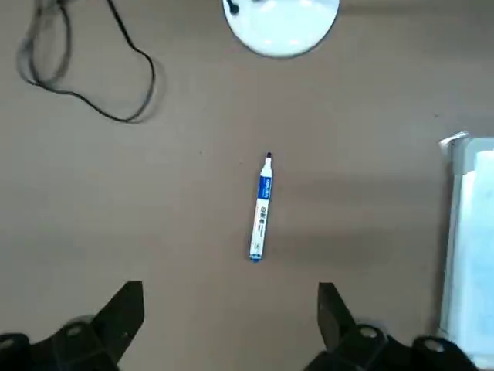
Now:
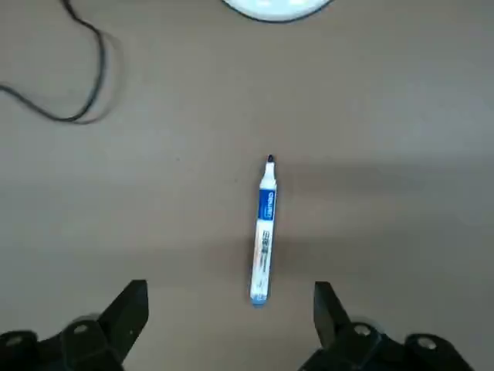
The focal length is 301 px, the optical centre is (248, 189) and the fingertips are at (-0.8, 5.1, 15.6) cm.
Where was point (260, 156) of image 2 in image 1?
[261, 153]
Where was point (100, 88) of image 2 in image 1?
[150, 97]
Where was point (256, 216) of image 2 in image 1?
[256, 195]
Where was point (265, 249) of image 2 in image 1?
[262, 220]
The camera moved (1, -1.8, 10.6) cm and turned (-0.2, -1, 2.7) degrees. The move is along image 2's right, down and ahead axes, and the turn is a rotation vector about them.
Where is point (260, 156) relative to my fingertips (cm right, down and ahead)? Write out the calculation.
In image 1: (261, 153)
Lens distortion: small
Corrected for the turn = (261, 153) rotated by (0.2, 1, -2.7) degrees = (265, 151)
Disparity in x = 265 - 260 = 5 px, too small to triangulate
Estimated depth ≈ 27.2 cm
Right of the camera = (x - centre x) × depth / focal length = (260 - 248) × 27.2 / 301 = 1.1 cm
Down from the camera = (y - centre y) × depth / focal length = (156 - 189) × 27.2 / 301 = -3.0 cm
From the fingertips = (right, down, depth) - fingertips = (1.1, -3.0, 27.2) - (-0.8, 5.1, 15.6) = (1.9, -8.1, 11.6) cm
Would closing now pinch that exact spot? no
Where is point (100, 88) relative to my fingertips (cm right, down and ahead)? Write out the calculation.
In image 1: (150, 97)
Lens distortion: small
Corrected for the turn = (150, 97) rotated by (0.2, 1, -2.7) degrees = (151, 101)
Disparity in x = 151 - 100 = 51 px
Pixels from centre = 151 - 248 = -97 px
Depth = (focal length × move right - pixels from centre × move ahead) / disparity = (301 × 1 - (-97) × 10.6) / 51 = (301 - (-1028.2)) / 51 = 1329.2 / 51 = 26.1 cm
Right of the camera ≈ -12.9 cm
Down from the camera ≈ -8.9 cm
From the fingertips = (right, down, depth) - fingertips = (-12.9, -8.9, 26.1) - (-0.8, 5.1, 15.6) = (-12.1, -14.0, 10.5) cm
Would closing now pinch that exact spot? no
